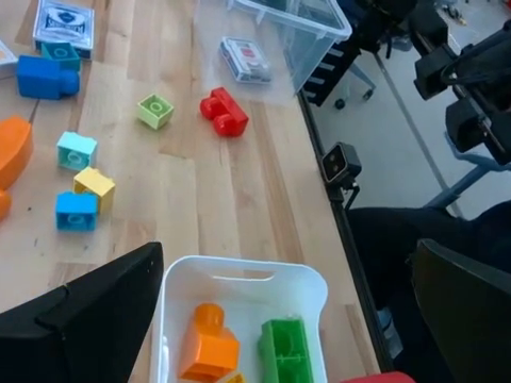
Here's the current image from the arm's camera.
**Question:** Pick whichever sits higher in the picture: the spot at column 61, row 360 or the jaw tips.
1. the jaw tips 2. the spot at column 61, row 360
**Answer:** 1. the jaw tips

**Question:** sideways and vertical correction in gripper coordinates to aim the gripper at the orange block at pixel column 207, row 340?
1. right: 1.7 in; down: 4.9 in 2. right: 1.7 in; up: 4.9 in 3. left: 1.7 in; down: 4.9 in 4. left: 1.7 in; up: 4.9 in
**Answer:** 3. left: 1.7 in; down: 4.9 in

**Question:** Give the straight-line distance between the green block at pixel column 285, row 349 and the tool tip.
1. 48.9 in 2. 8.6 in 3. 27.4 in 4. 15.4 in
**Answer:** 2. 8.6 in

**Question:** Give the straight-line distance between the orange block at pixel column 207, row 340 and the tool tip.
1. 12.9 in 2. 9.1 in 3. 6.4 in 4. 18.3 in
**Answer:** 3. 6.4 in

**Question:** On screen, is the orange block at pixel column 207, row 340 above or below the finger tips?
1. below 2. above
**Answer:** 1. below

